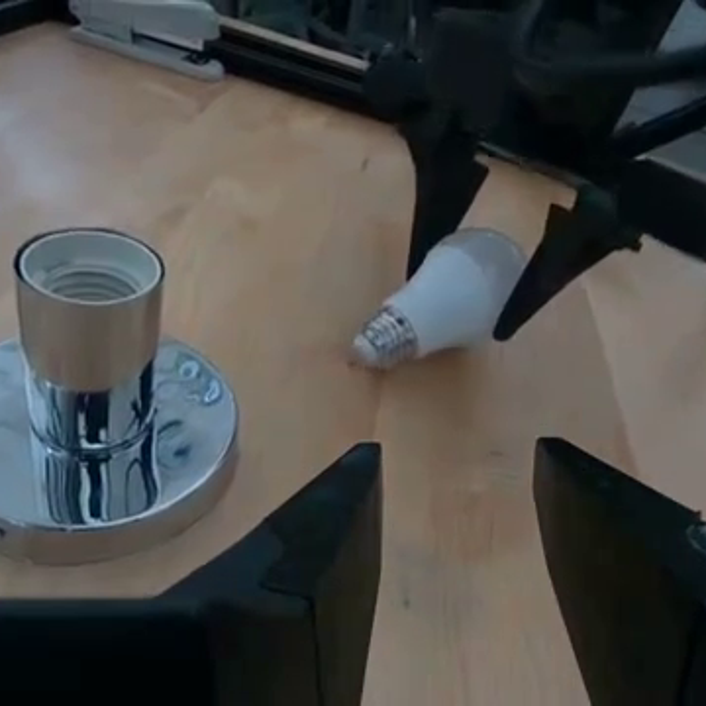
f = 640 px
How long is the white frosted lightbulb at (438, 291), as best you can tell? Answer: 8.4 centimetres
Does the white frosted lightbulb at (438, 291) surpass 2 centimetres in width? Return a boolean. Answer: true
What is the distance between the camera and the silver socket at (85, 373)? Answer: 18.5 centimetres
What's the spatial distance between the silver socket at (85, 373) and the white frosted lightbulb at (438, 291)? Answer: 15.8 centimetres
